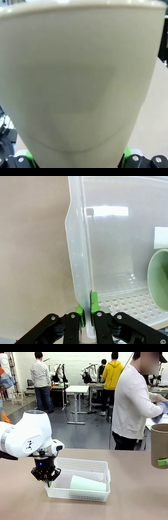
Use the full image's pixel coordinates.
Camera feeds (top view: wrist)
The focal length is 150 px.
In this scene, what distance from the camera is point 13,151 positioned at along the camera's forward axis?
0.495 meters

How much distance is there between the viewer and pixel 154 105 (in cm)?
46.4

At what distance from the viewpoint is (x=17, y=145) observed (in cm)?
38.1

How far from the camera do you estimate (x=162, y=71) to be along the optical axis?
0.596m

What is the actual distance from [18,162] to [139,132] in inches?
14.81

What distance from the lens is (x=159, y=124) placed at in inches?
16.01

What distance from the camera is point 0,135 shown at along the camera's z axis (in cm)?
53.3

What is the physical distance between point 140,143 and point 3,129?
515 millimetres

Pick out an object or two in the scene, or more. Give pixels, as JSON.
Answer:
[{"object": "tan cup", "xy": [68, 89]}]

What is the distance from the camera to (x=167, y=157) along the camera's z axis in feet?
1.071

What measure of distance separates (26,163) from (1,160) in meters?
0.017

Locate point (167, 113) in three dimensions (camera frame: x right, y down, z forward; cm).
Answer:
(26.5, 8.9, 43.5)

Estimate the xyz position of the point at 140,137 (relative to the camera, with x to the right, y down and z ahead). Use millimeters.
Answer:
(155, 144, 381)

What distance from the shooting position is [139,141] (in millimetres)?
373
